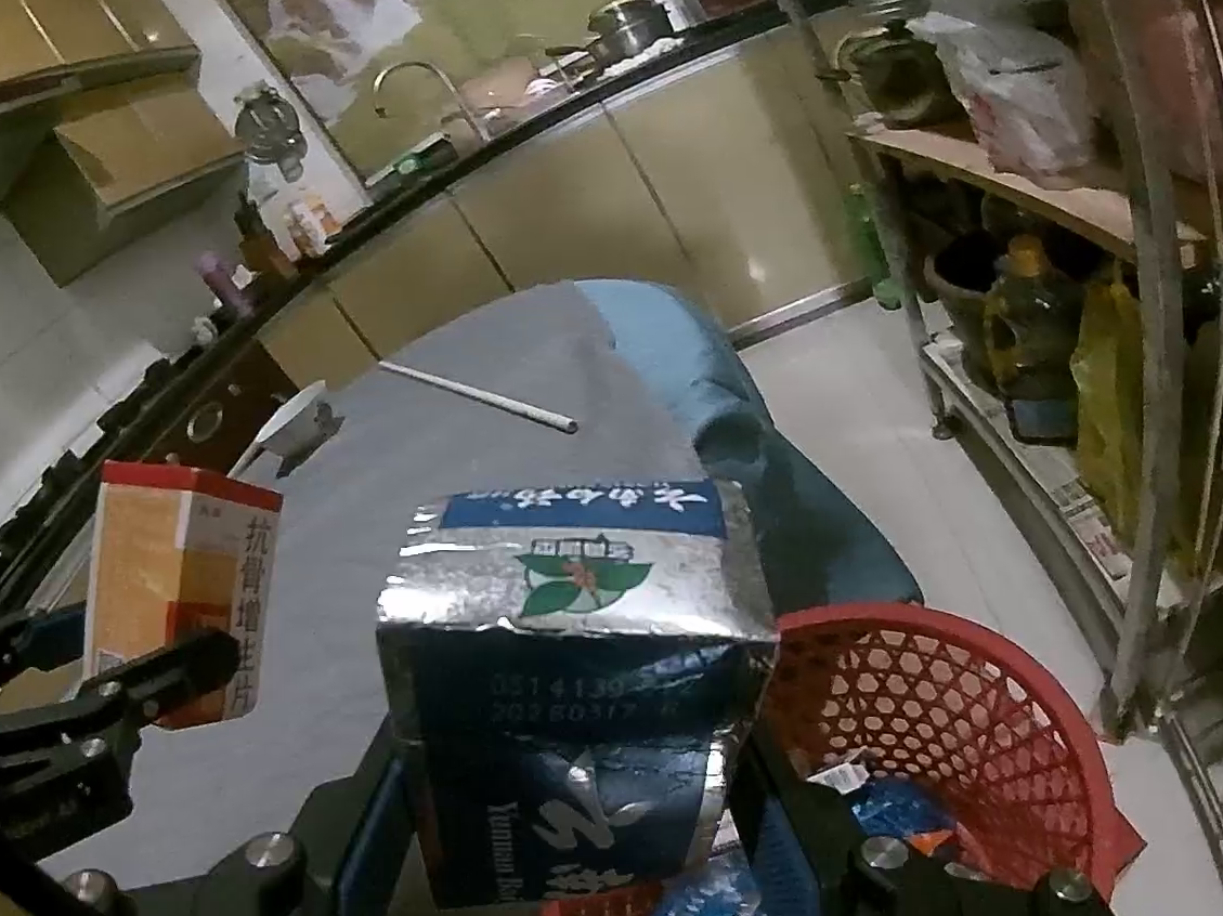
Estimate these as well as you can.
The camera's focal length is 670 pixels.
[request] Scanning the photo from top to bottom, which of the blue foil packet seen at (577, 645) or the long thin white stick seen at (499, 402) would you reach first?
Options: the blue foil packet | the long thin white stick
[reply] the long thin white stick
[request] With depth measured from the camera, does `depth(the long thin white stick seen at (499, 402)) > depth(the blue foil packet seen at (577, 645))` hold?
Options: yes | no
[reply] yes
